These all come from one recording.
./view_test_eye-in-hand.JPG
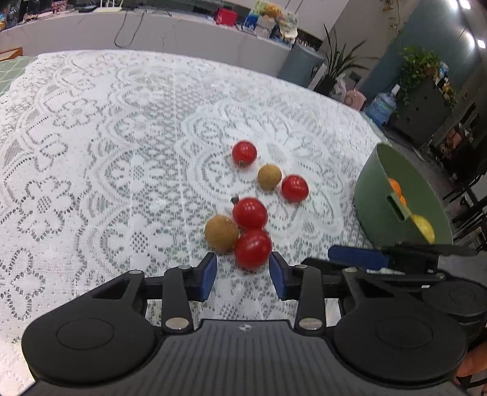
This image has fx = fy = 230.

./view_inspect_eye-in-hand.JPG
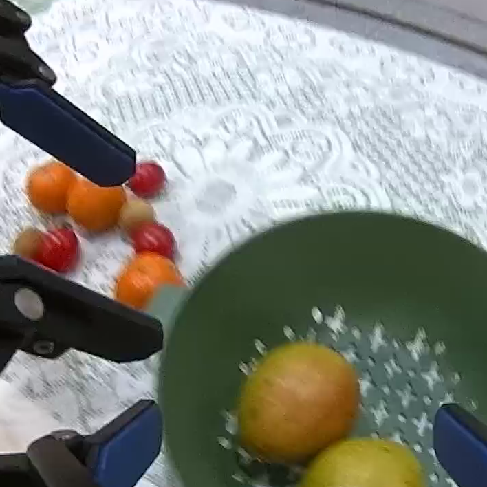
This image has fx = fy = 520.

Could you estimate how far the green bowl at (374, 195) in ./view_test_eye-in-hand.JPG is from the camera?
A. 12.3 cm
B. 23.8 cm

B.

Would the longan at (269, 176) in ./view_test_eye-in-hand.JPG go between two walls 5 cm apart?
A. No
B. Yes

B.

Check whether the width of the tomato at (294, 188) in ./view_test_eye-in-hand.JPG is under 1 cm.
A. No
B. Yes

A.

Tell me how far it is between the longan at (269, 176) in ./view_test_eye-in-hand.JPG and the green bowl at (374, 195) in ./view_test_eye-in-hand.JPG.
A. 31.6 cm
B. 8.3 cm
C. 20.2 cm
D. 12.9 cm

D.

